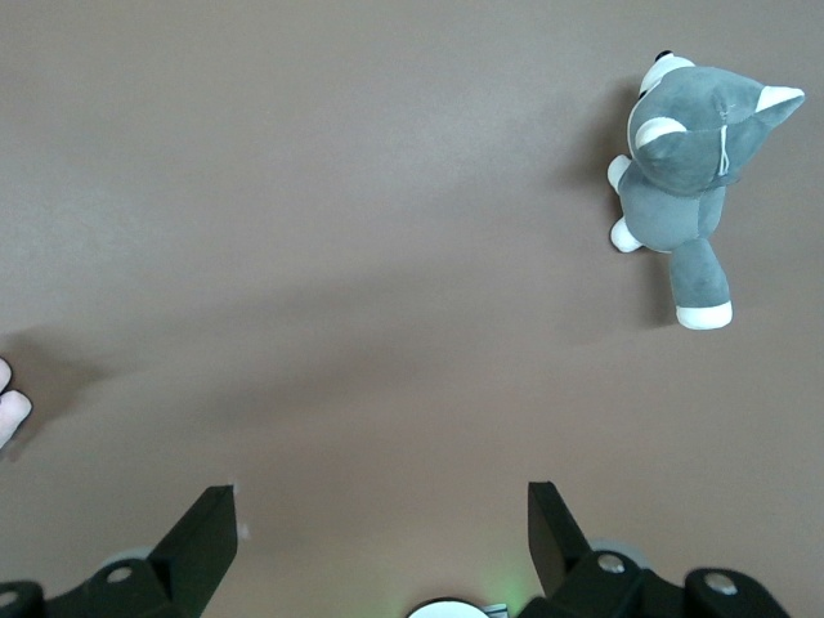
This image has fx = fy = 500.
fingertip plane to the toy near (699, 122) = 0.28 m
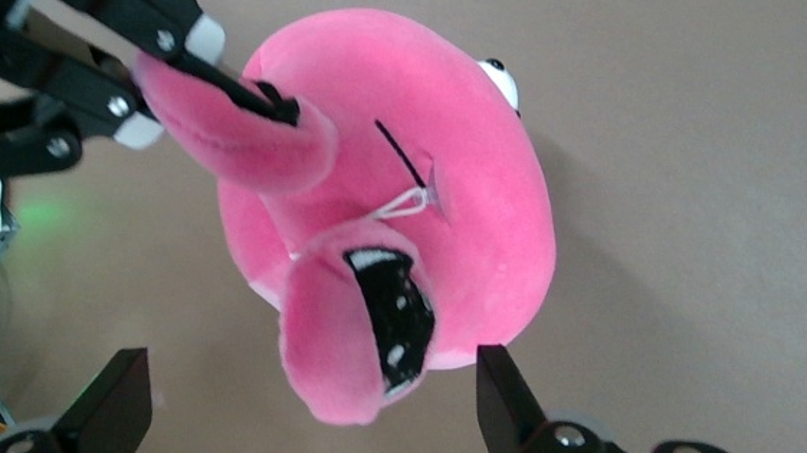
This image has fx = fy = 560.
fingertip plane to the hot-pink plush toy near (406, 209) = 0.03 m
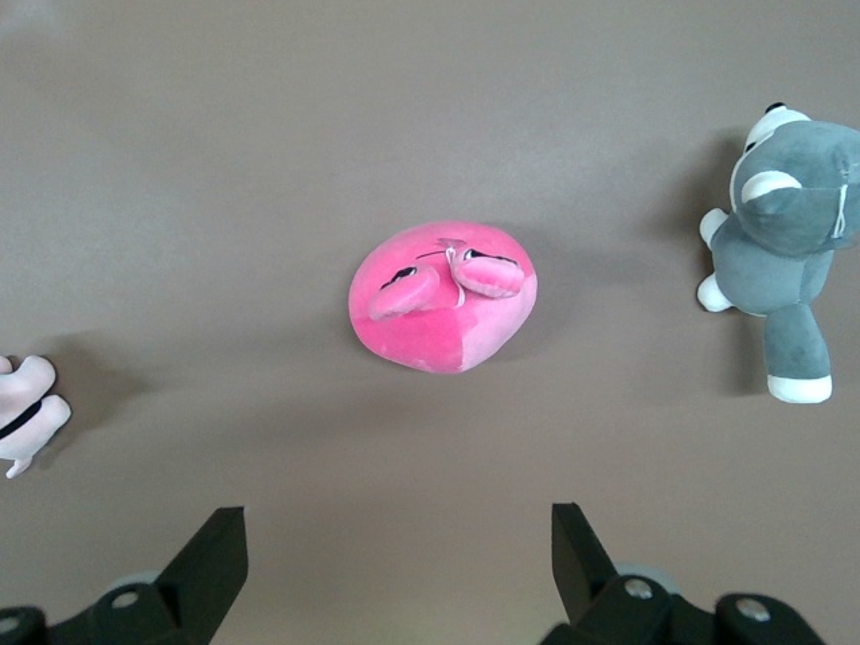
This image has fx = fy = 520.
fingertip plane to the hot-pink plush toy near (444, 292) = 0.29 m
